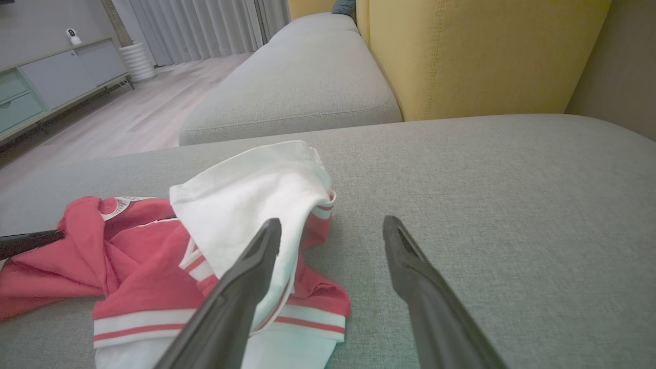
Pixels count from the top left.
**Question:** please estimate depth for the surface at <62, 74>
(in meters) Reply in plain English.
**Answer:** The depth of the surface at <62, 74> is 1.88 m.

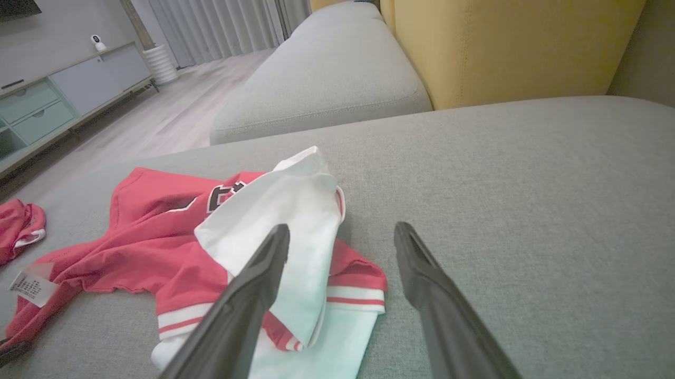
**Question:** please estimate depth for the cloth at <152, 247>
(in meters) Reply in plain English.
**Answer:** The depth of the cloth at <152, 247> is 0.25 m.

